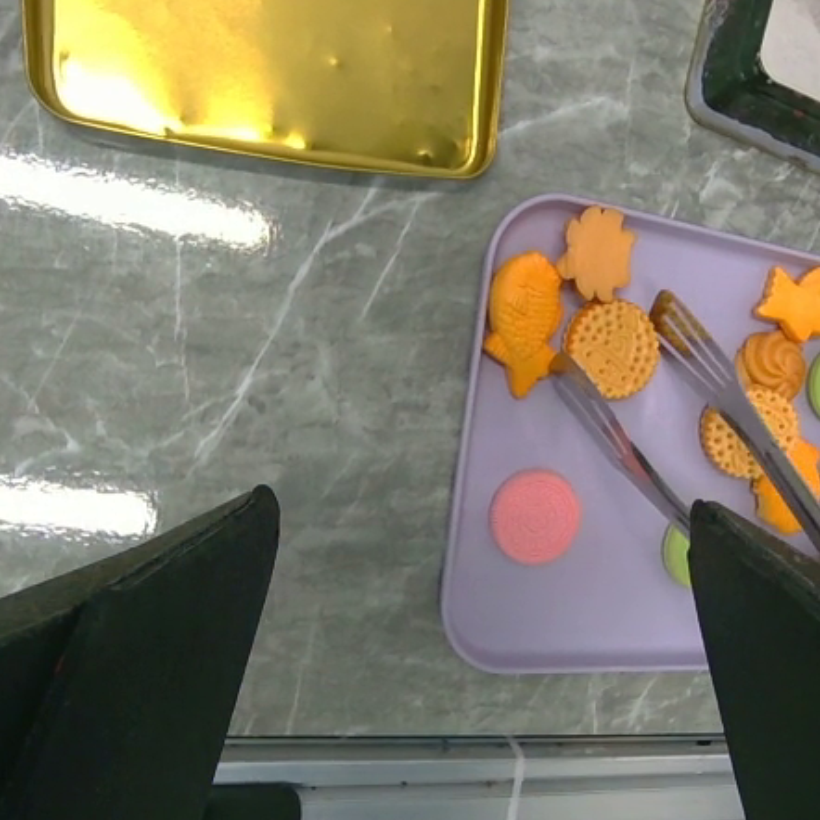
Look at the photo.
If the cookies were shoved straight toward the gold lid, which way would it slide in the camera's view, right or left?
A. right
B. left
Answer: B. left
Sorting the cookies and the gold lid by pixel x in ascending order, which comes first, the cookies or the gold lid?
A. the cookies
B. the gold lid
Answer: B. the gold lid
